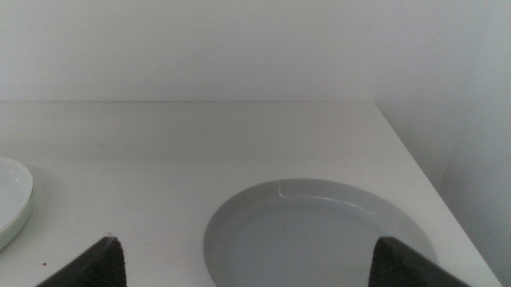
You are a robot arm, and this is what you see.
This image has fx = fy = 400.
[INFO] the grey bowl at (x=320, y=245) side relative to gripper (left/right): Right.
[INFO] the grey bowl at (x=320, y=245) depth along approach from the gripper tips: 8.1 in.
